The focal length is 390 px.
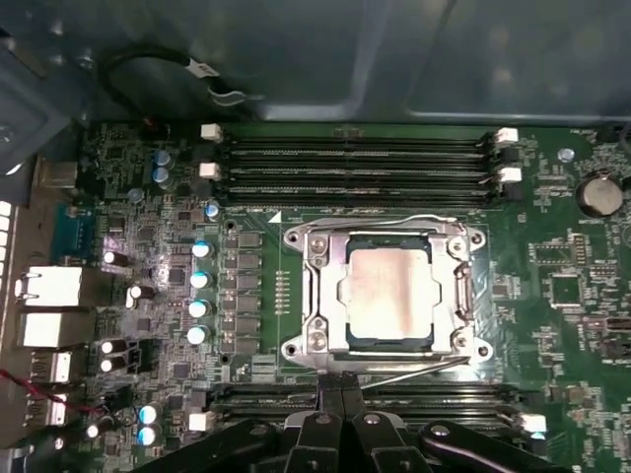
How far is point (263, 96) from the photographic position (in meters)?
0.193

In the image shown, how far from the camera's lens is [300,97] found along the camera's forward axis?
0.194 m

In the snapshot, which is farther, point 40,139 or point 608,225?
point 608,225

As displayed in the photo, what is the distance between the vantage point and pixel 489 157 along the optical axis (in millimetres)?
196

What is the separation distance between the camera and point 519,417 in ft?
0.568

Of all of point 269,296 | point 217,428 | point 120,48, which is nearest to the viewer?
point 120,48

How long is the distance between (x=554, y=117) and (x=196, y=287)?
20.4cm

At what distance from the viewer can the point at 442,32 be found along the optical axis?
0.144 metres

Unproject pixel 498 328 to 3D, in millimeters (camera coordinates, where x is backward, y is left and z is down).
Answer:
(-193, -92, 44)

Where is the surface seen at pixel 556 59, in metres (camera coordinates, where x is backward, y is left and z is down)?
(-0.159, -0.100, -0.074)

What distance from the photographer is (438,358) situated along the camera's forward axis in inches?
7.37

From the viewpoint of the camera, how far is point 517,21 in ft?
0.451

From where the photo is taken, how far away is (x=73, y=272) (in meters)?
0.166

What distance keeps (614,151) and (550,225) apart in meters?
0.057

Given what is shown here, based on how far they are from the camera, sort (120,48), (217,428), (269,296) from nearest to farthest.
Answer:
(120,48), (217,428), (269,296)

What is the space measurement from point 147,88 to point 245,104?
0.047 metres

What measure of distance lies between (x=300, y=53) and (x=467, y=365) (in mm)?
162

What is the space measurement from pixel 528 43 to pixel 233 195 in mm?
143

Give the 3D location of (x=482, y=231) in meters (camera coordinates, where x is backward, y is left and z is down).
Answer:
(-0.202, -0.087, -0.005)

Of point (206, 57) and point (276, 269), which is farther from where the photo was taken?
point (276, 269)

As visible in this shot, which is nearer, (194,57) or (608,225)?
(194,57)

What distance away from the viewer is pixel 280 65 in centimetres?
16.8
